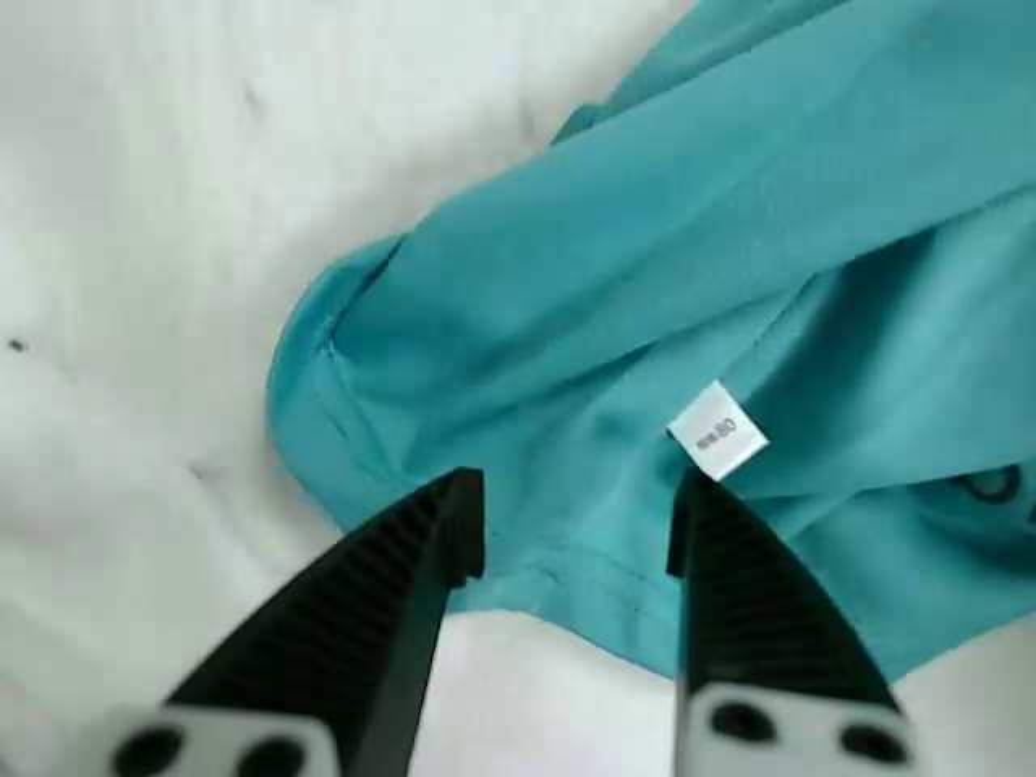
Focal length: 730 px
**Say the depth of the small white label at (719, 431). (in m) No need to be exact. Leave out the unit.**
0.17

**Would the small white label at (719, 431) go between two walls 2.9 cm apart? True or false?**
True.

